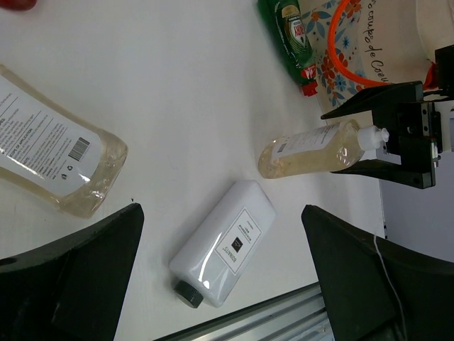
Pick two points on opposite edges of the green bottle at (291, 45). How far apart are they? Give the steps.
True size ≈ 6.4 cm
Edge pixels: (277, 50), (308, 40)
Apparent size = √((308 - 277)² + (50 - 40)²) = 33 px
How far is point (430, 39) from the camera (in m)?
0.438
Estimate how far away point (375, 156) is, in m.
0.776
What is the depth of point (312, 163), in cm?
39.5
